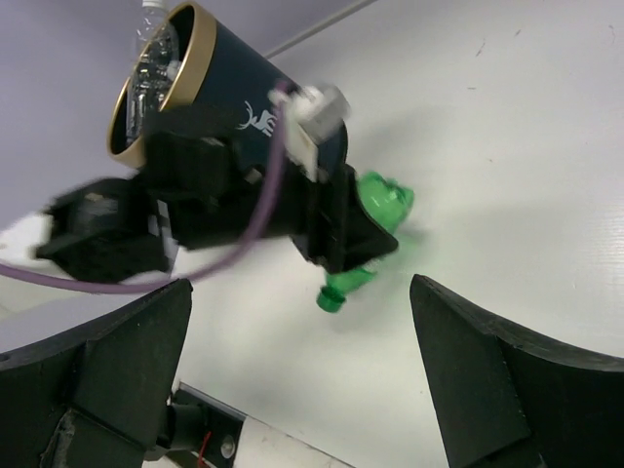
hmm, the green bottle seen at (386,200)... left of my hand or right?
right

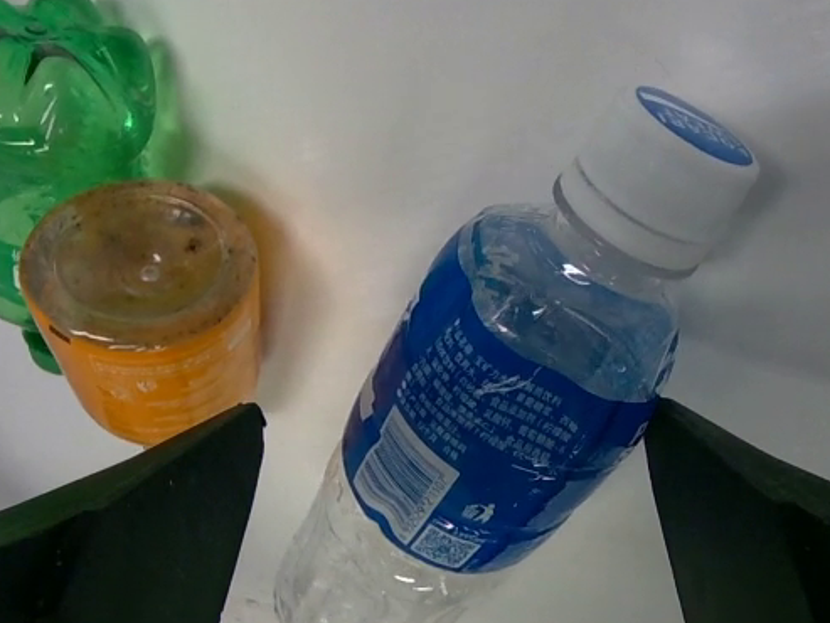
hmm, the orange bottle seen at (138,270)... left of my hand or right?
left

